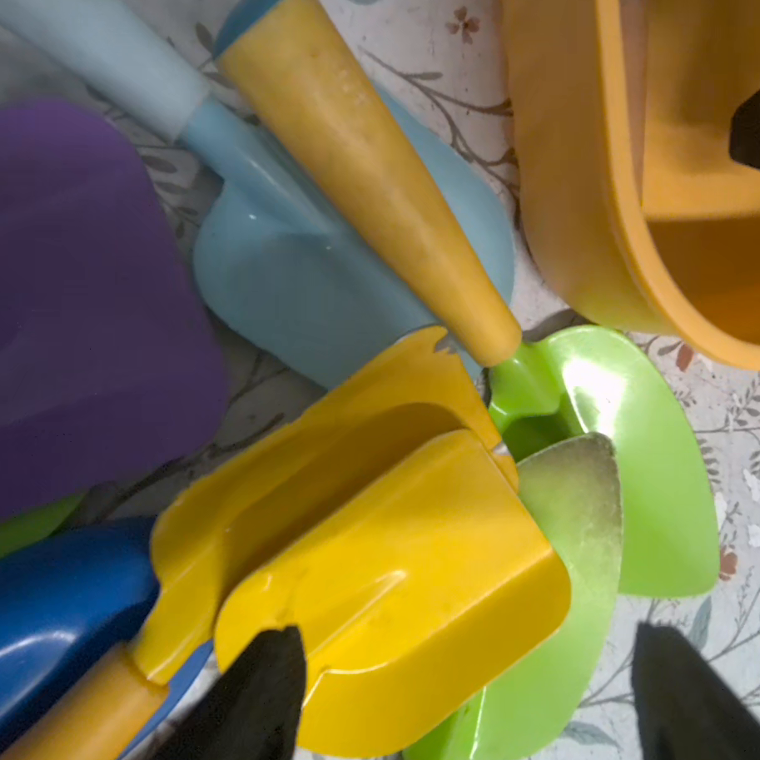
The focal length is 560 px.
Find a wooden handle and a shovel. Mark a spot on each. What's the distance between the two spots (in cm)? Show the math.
Wooden handle: pixel (286, 60), depth ≈ 11.2 cm
Shovel: pixel (586, 383), depth ≈ 18.7 cm
Offset in the image plane ≈ 10.2 cm
Depth offset = 18.7 - 11.2 = 7.5 cm
Distance = √(offset in the image plane² + depth offset²) = √(10.2² + 7.5²) = 12.7 cm
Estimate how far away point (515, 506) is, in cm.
15.3
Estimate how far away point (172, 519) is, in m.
0.123
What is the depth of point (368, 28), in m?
0.163
